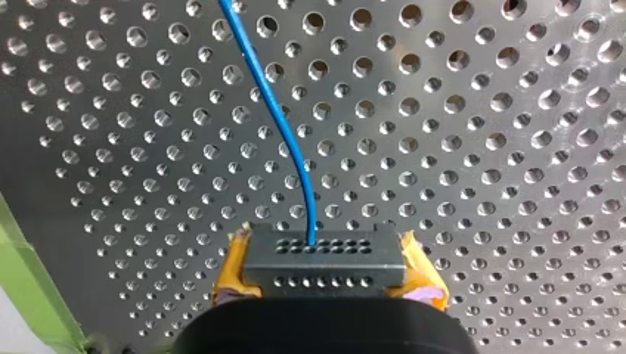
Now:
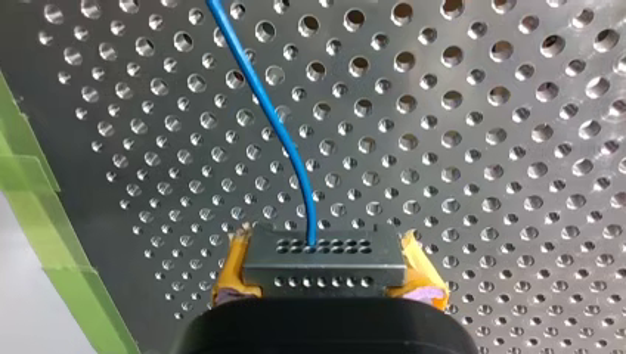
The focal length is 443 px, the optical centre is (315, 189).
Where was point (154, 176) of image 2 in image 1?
[140, 172]
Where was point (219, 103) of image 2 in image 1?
[214, 99]
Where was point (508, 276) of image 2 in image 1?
[498, 279]
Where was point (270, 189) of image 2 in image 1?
[264, 189]
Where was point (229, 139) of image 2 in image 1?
[223, 136]
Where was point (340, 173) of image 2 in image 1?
[337, 174]
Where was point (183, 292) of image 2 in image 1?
[166, 292]
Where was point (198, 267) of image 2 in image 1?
[183, 267]
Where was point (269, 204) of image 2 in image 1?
[262, 204]
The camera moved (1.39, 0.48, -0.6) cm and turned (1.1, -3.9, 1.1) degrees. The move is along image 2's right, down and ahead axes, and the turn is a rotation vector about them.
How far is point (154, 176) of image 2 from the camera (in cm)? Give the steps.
In image 1: (140, 172)
Lens distortion: small
With the camera's turn undone = (140, 172) rotated by (-1.1, 3.9, -1.1) degrees = (174, 184)
Shift in x = 174 − 154 = 20 px
Pixels from centre = 174 − 315 = -141 px
Depth = (focal length × move right − pixels from centre × move ahead) ÷ shift = (443 × 1.39 − (-141) × (-0.6)) ÷ 20 = (615.77 − 84.6) ÷ 20 = 531.17 ÷ 20 = 26.6 cm
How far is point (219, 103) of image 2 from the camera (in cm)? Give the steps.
In image 1: (214, 99)
Lens distortion: small
With the camera's turn undone = (214, 99) rotated by (-1.1, 3.9, -1.1) degrees = (244, 111)
Shift in x = 244 − 219 = 25 px
Pixels from centre = 244 − 315 = -71 px
Depth = (focal length × move right − pixels from centre × move ahead) ÷ shift = (443 × 1.39 − (-71) × (-0.6)) ÷ 25 = (615.77 − 42.6) ÷ 25 = 573.17 ÷ 25 = 22.9 cm
